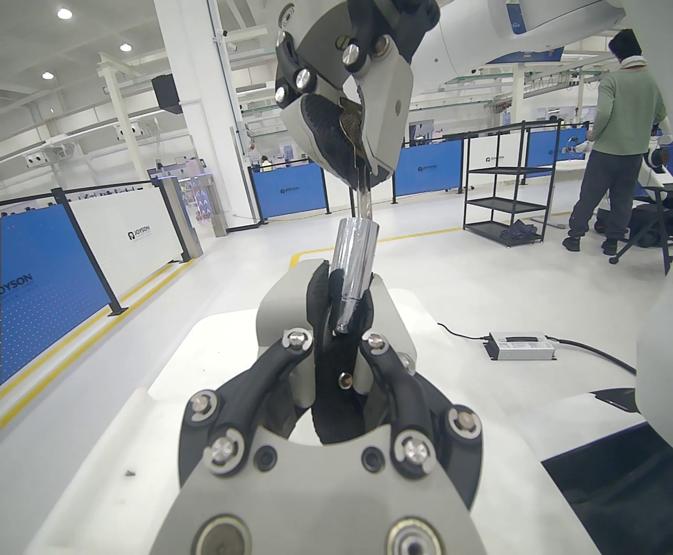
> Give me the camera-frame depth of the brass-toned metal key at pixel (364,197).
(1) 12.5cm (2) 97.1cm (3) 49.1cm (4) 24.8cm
1
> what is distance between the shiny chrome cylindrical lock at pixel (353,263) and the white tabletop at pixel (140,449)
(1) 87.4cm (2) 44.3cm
2
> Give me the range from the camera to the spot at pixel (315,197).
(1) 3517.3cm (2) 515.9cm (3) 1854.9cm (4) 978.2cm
2
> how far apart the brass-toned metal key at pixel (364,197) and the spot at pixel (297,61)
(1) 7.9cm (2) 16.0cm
1
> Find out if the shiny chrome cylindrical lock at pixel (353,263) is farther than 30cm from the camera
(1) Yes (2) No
2
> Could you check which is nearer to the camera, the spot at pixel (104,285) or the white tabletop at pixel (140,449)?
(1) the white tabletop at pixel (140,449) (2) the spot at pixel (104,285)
1
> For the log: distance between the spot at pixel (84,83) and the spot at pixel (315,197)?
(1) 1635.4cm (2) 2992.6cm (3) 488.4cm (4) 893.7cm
3
